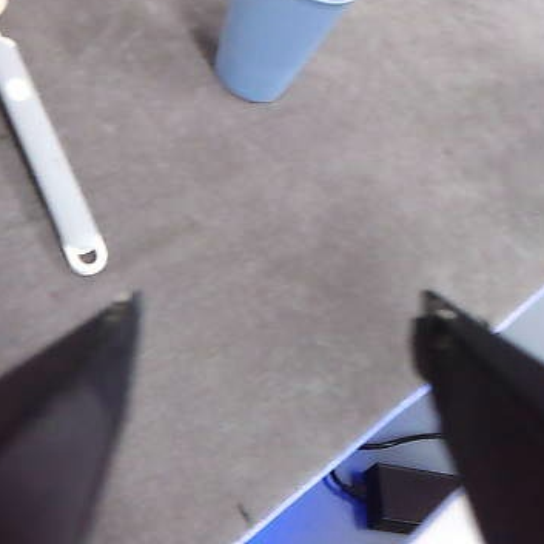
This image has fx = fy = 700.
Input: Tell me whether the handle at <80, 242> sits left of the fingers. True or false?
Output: true
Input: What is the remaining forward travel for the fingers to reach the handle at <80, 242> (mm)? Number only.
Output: 233
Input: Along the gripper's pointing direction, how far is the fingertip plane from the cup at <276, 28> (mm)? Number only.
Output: 372
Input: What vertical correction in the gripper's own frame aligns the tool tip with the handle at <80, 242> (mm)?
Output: down 94
